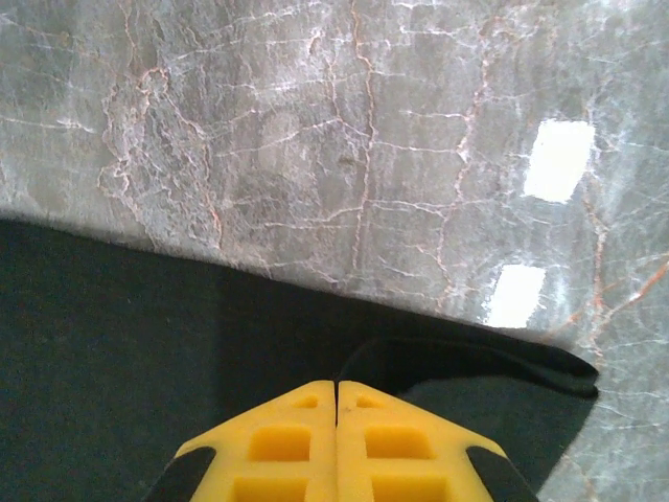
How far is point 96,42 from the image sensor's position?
127mm

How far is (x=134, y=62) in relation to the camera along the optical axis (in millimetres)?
129

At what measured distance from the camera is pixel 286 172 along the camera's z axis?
0.454ft

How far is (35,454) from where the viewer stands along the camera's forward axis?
0.170 meters

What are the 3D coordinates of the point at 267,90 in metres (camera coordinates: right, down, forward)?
(-0.023, -0.051, 0.131)

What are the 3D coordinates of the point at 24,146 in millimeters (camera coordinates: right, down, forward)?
(-106, -34, 136)

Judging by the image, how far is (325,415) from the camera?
0.242 feet

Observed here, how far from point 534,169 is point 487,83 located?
3.3 centimetres

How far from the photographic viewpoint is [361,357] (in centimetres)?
15.6

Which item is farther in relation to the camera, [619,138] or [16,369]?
[16,369]

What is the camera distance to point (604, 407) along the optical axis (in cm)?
16.4

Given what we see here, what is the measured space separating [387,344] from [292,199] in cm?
6.5

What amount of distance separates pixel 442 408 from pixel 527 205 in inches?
3.25

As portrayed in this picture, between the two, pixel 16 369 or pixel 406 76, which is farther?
pixel 16 369

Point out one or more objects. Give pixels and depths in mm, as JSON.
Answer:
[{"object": "black hem", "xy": [470, 360], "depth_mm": 154}]

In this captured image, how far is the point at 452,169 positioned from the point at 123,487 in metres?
0.187

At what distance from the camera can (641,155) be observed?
0.136m
